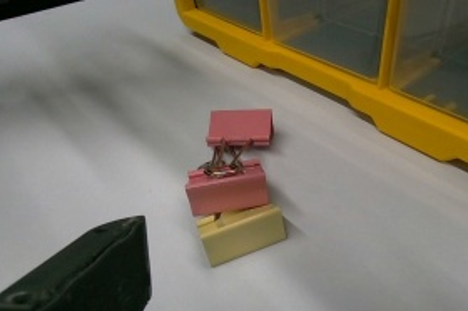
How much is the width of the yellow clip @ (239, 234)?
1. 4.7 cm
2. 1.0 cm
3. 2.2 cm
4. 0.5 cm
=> 3
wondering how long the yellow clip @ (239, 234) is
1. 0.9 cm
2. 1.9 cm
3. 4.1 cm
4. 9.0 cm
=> 3
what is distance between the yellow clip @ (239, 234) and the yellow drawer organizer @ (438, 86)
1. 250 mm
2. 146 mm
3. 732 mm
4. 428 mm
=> 2
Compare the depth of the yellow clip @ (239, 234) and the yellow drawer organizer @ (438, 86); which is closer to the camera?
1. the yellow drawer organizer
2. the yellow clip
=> 2
